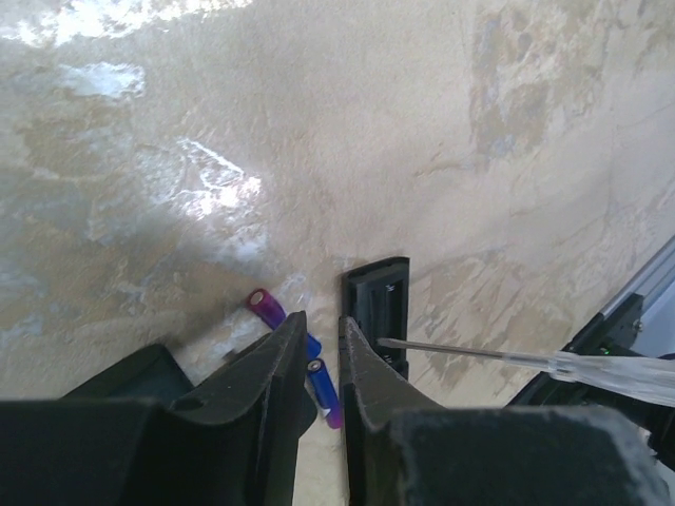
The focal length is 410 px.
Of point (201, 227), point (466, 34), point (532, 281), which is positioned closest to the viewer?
point (201, 227)

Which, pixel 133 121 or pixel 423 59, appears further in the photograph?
pixel 423 59

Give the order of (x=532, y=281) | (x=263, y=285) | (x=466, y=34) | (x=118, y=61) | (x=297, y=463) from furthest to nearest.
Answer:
(x=532, y=281) > (x=297, y=463) > (x=466, y=34) > (x=263, y=285) > (x=118, y=61)

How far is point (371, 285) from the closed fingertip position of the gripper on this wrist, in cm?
5.0

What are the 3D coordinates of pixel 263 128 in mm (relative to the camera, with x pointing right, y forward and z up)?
(-29, 148, 46)

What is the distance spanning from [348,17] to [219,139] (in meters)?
0.069

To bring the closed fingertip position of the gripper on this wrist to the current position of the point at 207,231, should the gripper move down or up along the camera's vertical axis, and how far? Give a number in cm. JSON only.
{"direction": "up", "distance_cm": 3.3}

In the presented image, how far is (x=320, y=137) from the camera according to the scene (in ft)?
0.535

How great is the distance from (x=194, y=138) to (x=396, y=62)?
92 millimetres

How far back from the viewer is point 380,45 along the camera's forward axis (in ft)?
0.547

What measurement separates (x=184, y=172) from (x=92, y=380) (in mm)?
77

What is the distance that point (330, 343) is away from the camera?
20.1cm

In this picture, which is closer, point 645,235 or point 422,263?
point 422,263

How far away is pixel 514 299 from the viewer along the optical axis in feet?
0.983

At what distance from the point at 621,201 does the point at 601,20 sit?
170mm

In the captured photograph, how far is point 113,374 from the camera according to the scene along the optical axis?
0.454ft

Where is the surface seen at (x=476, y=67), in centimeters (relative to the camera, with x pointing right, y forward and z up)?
(6.6, 20.3, 9.4)

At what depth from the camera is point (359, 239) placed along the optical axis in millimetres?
191

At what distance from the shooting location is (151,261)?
0.456 ft

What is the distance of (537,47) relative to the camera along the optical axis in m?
0.227

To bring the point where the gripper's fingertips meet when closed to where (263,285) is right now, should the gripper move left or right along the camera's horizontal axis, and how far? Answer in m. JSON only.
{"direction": "left", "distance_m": 0.025}

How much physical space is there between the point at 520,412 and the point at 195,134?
0.131 m

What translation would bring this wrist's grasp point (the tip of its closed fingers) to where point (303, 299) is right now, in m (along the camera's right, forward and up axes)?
(-0.010, 0.034, 0.005)

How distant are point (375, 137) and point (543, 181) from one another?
0.153 m

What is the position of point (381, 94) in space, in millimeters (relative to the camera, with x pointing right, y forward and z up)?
(16, 174, 69)

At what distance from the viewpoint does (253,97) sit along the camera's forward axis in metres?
0.143

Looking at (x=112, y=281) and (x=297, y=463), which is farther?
(x=297, y=463)
